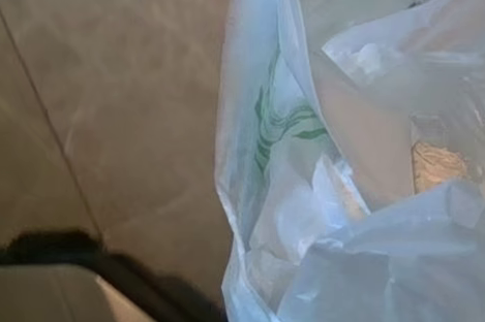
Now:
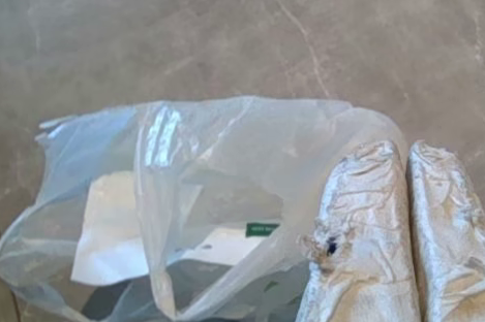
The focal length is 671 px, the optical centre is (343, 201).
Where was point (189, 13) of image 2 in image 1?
out of view
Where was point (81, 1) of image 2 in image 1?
out of view
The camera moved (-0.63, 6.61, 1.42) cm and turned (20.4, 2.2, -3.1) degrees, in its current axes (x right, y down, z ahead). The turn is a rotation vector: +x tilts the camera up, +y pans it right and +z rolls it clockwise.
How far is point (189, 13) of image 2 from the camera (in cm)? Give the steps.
In image 1: out of view, so can't triangulate
Estimated depth ≈ 81.0 cm
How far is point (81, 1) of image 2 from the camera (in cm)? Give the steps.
In image 1: out of view, so can't triangulate
Estimated depth ≈ 81.7 cm
